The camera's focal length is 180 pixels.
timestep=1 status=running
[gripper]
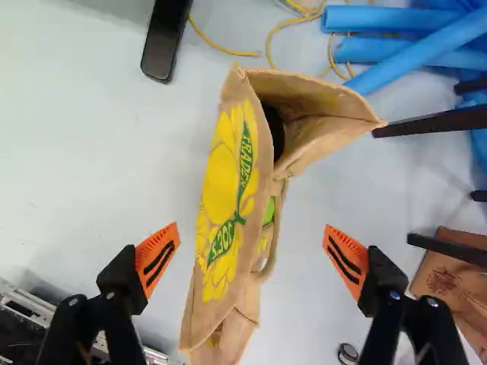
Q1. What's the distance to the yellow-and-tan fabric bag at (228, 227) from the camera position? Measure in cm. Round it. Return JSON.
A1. {"estimate_cm": 34}

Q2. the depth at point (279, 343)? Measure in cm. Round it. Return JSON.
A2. {"estimate_cm": 66}

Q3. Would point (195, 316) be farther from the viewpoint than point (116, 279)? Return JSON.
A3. {"estimate": true}

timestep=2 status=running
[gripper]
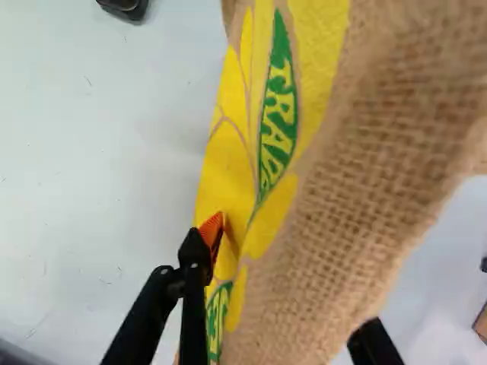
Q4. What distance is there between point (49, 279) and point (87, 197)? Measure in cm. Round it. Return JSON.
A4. {"estimate_cm": 18}

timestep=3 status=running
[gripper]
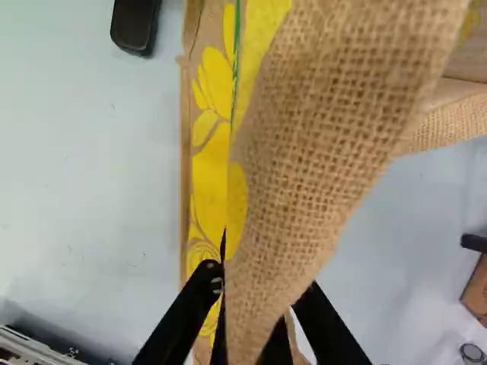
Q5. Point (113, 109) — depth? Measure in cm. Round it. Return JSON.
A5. {"estimate_cm": 35}

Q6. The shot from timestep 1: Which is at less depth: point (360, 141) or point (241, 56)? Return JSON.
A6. {"estimate": "point (241, 56)"}

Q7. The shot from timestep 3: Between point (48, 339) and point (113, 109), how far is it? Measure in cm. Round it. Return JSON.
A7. {"estimate_cm": 57}

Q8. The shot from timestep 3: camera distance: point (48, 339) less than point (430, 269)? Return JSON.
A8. {"estimate": true}

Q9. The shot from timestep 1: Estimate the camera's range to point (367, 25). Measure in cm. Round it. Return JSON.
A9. {"estimate_cm": 48}

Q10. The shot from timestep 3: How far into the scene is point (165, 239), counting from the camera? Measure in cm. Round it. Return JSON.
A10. {"estimate_cm": 41}

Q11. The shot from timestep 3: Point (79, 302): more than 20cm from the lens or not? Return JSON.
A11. {"estimate": true}

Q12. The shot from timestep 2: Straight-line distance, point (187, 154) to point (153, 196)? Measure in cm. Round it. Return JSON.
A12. {"estimate_cm": 10}

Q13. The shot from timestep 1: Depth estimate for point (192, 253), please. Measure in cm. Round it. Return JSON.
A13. {"estimate_cm": 55}

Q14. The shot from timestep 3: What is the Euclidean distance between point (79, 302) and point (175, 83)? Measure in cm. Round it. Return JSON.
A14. {"estimate_cm": 54}

